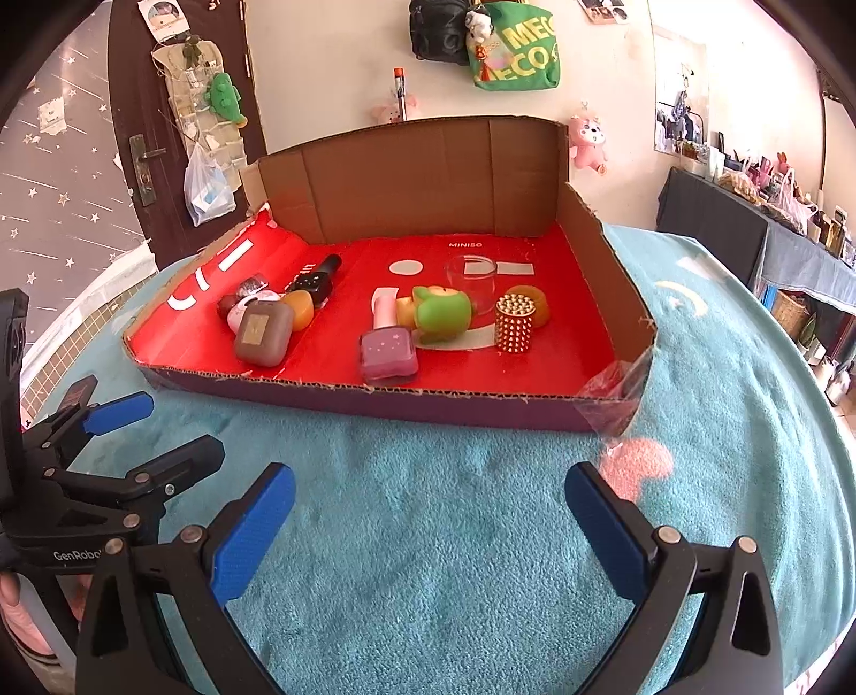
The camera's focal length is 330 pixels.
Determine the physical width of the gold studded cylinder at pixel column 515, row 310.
23 mm.
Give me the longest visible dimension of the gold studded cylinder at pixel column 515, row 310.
38 mm.
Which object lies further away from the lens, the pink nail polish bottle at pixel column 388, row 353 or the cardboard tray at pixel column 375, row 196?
The cardboard tray.
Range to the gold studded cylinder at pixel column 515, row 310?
193 mm.
